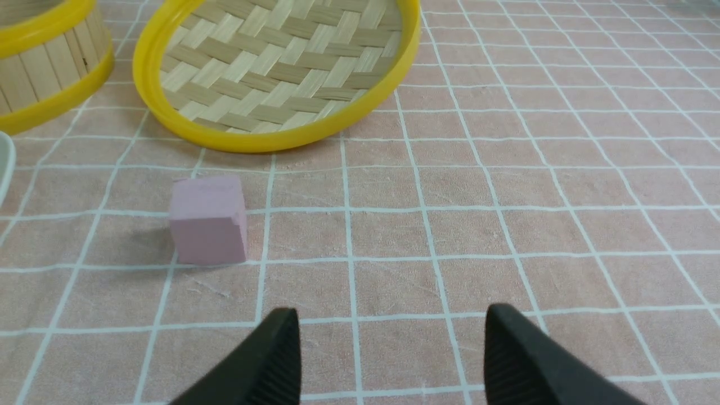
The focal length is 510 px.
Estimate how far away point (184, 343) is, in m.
0.240
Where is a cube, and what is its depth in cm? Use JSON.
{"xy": [208, 217], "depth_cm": 25.5}
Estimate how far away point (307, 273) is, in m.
0.275
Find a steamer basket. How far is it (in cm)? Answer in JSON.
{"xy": [263, 72], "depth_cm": 40.7}
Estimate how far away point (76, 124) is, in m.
0.369
